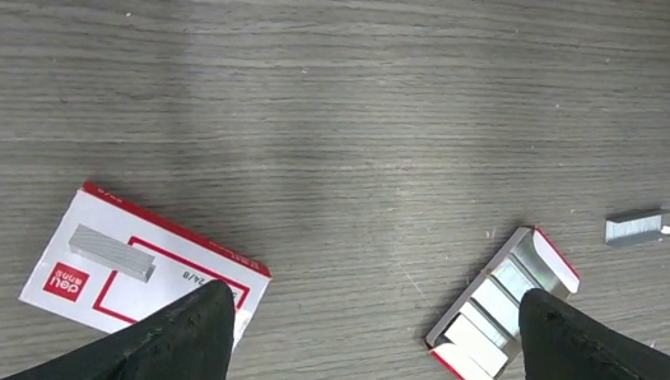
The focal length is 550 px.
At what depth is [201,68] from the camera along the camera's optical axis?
19.1 centimetres

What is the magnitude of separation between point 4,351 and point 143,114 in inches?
3.54

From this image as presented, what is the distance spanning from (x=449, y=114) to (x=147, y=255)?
0.124 meters

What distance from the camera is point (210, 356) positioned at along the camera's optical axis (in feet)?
0.425

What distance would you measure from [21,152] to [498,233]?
18.0 cm

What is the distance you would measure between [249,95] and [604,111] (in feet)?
0.520

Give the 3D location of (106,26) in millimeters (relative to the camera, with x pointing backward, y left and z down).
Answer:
(-181, 70, -50)

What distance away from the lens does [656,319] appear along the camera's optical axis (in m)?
0.273

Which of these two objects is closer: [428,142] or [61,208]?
[61,208]

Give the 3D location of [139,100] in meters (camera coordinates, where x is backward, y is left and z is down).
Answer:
(-0.187, 0.063, -0.029)

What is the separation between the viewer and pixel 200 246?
188 mm

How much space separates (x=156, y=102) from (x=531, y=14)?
0.150m

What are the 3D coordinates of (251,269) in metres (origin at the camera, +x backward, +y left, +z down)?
(-0.194, 0.029, 0.028)

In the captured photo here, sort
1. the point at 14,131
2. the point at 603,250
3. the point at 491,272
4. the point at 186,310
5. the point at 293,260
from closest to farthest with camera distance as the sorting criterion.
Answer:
1. the point at 186,310
2. the point at 14,131
3. the point at 293,260
4. the point at 491,272
5. the point at 603,250

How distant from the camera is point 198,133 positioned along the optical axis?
0.193 m

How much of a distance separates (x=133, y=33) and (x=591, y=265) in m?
0.218

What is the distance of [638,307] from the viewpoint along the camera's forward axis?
26.8 cm

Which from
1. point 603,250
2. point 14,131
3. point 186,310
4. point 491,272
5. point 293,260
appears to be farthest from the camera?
point 603,250

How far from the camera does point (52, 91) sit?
0.587 feet

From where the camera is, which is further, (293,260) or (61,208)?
(293,260)

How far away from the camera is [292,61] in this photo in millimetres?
199

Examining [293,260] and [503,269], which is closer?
[293,260]

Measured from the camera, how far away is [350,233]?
215 millimetres
